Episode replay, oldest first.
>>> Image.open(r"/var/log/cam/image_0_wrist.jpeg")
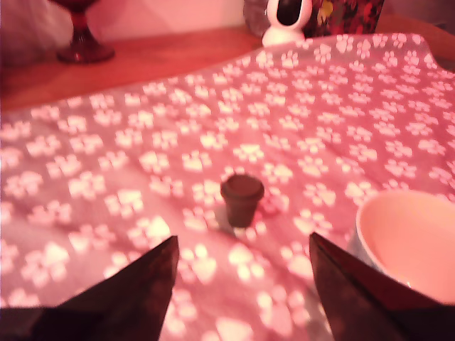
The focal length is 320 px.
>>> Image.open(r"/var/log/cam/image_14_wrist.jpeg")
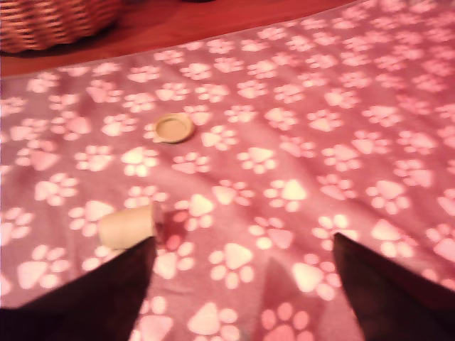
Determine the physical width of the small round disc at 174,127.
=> around 3.9 cm
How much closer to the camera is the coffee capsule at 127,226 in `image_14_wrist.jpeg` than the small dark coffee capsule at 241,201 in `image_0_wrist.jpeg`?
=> 3.3 cm
